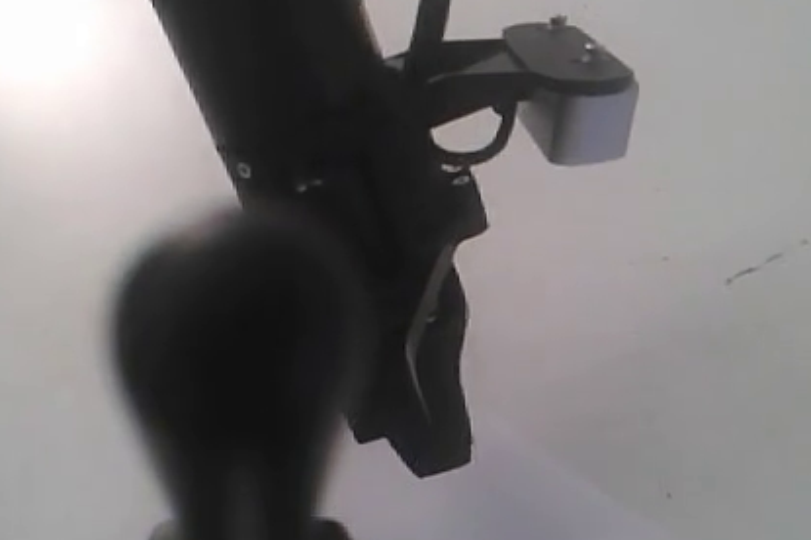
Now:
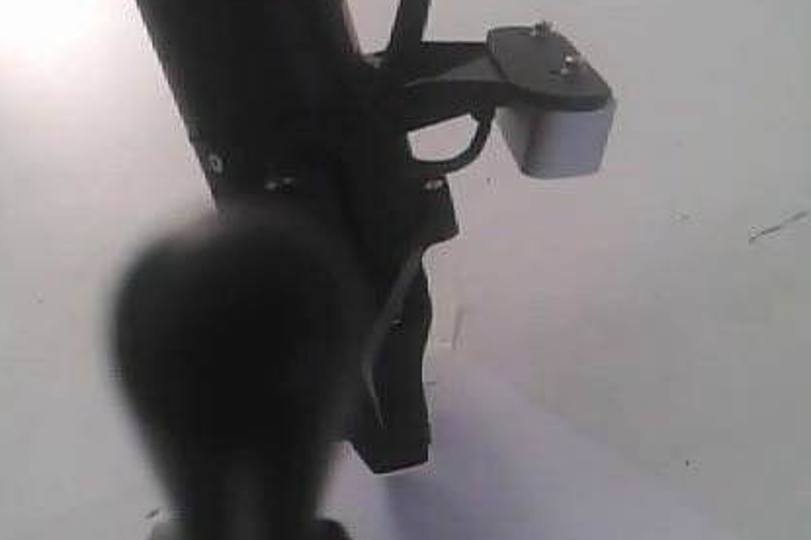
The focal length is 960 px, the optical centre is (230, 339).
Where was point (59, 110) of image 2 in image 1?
[61, 141]
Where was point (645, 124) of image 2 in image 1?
[631, 158]
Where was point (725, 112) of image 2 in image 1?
[709, 146]
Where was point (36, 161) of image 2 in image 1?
[38, 191]
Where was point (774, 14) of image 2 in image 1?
[756, 50]
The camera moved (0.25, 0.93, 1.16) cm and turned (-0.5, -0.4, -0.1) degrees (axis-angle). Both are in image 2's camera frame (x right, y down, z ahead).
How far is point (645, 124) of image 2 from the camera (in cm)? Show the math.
Match in image 1: (631, 158)
Lens distortion: small
With the camera's turn undone = (631, 158) rotated by (0.5, 0.4, 0.1) degrees = (640, 149)
Parallax in y = 149 - 124 = 25 px
Pixels from centre = 149 - 339 = -190 px
Depth = (focal length * move down - pixels from centre * move ahead) / parallax = (960 * 0.93 - (-190) * 1.16) / 25 = (892.8 - (-220.4)) / 25 = 1113.2 / 25 = 44.5 cm
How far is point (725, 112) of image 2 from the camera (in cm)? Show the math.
Match in image 1: (709, 146)
Lens distortion: small
With the camera's turn undone = (709, 146) rotated by (0.5, 0.4, 0.1) degrees = (719, 137)
Parallax in y = 137 - 112 = 25 px
Pixels from centre = 137 - 339 = -202 px
Depth = (focal length * move down - pixels from centre * move ahead) / parallax = (960 * 0.93 - (-202) * 1.16) / 25 = (892.8 - (-234.32)) / 25 = 1127.12 / 25 = 45.1 cm
